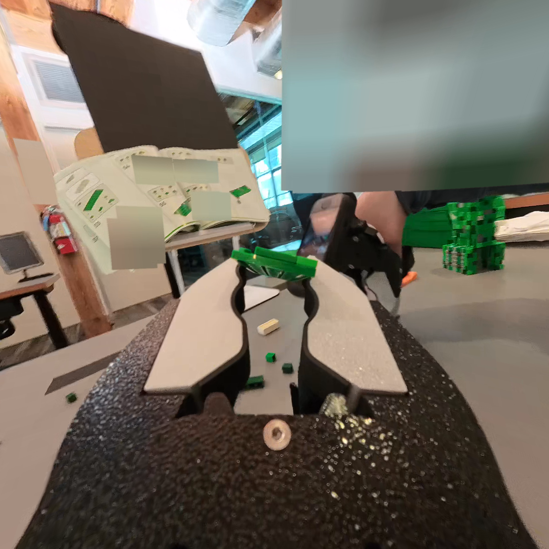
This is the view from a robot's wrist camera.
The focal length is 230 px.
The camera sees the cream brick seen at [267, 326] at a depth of 35.3 cm.
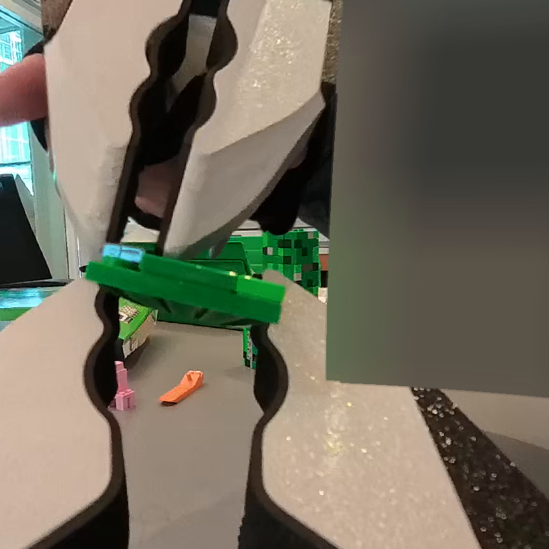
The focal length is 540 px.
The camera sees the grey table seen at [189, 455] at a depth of 35.1 cm.
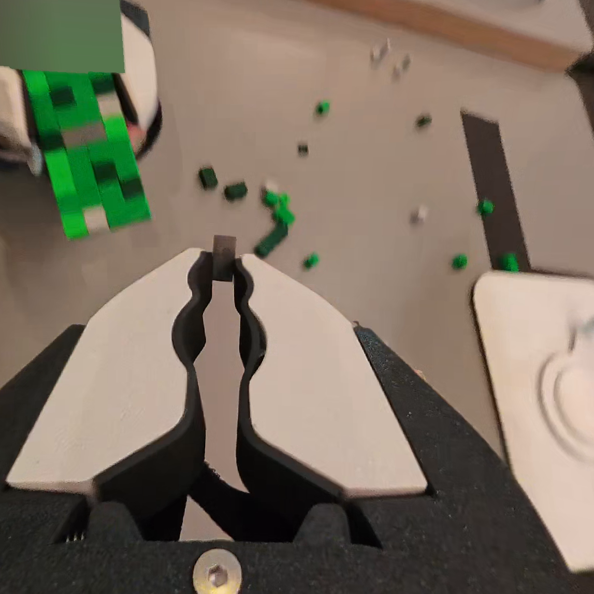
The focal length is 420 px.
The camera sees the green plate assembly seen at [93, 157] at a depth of 14.1 cm.
